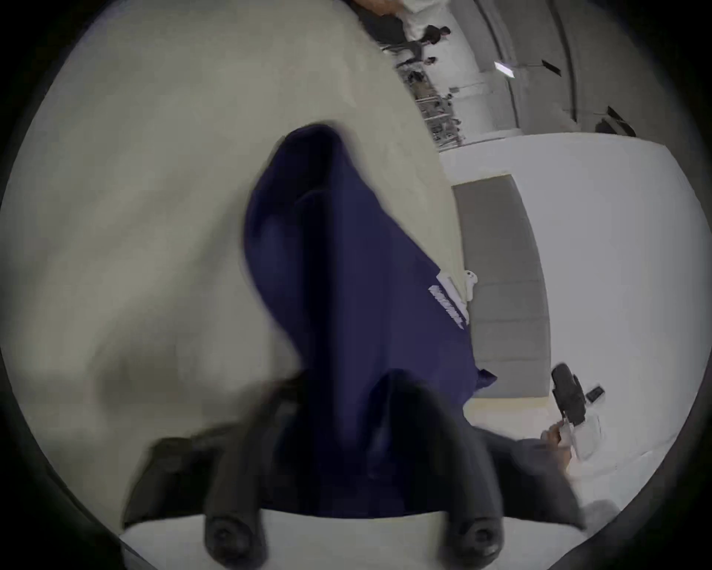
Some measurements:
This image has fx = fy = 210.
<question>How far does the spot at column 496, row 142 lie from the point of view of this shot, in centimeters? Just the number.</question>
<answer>104.9</answer>
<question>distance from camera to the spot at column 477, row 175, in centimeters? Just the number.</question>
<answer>104.1</answer>
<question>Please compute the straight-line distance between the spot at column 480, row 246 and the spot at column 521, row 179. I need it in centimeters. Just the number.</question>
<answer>50.1</answer>
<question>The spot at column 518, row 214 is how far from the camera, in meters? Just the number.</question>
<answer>0.795</answer>
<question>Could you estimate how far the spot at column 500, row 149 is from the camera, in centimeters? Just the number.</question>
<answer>101.5</answer>
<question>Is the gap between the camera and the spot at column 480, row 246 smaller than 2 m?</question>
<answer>yes</answer>
